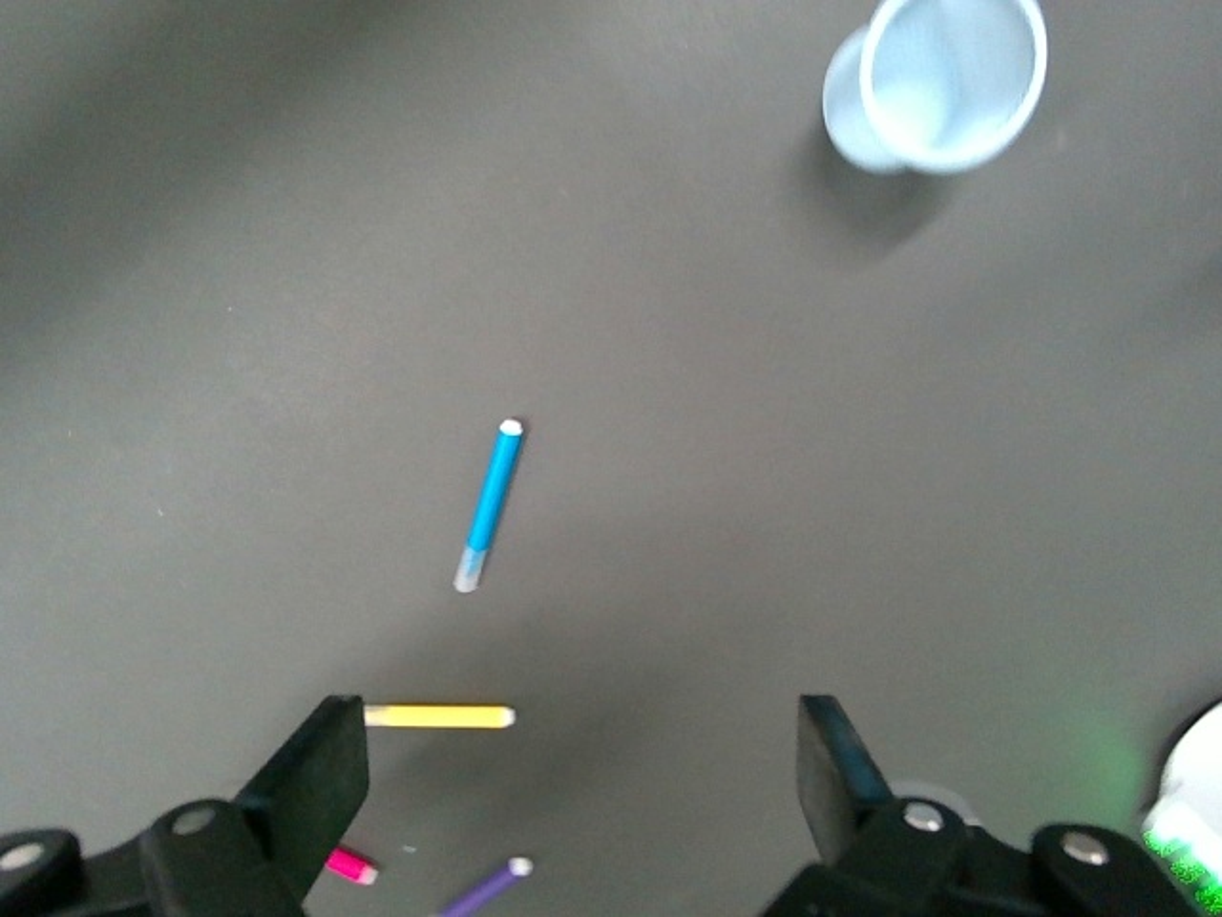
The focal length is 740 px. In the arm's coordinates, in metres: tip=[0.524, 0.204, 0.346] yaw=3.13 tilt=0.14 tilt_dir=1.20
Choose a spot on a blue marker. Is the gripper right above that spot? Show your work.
Blue marker: at (491, 503)
Spot straight below the gripper: (620, 422)
Offset right in the image ≈ -0.090 m
Offset up in the image ≈ -0.056 m
Image right, in the arm's axes = (cos(yaw), sin(yaw)) = (cos(3.13), sin(3.13)) = (-1.000, 0.012)
Image up, in the arm's axes = (-sin(yaw), cos(yaw)) = (-0.012, -1.000)
Move = offset right × image right + offset up × image up = -0.090 × (-1.000, 0.012) + (-0.056) × (-0.012, -1.000) = (0.091, 0.055) m
Goal = tip + move = (0.524, 0.204) + (0.091, 0.055) = (0.615, 0.259) m
Distance to move = √(0.091² + 0.055²) = 0.106 m
Lined up (within 0.02 m)? 0.106 ≥ 0.02, so no
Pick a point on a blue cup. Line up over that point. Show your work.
Blue cup: at (934, 81)
Spot straight below the gripper: (620, 422)
Offset right in the image ≈ 0.191 m
Offset up in the image ≈ 0.210 m
Image right, in the arm's axes = (cos(yaw), sin(yaw)) = (cos(3.13), sin(3.13)) = (-1.000, 0.012)
Image up, in the arm's axes = (-sin(yaw), cos(yaw)) = (-0.012, -1.000)
Move = offset right × image right + offset up × image up = 0.191 × (-1.000, 0.012) + 0.210 × (-0.012, -1.000) = (-0.194, -0.208) m
Goal = tip + move = (0.524, 0.204) + (-0.194, -0.208) = (0.330, -0.004) m
Distance to move = √((-0.194)² + (-0.208)²) = 0.284 m
Already lined up (within 0.02 m)? 0.284 ≥ 0.02, so no
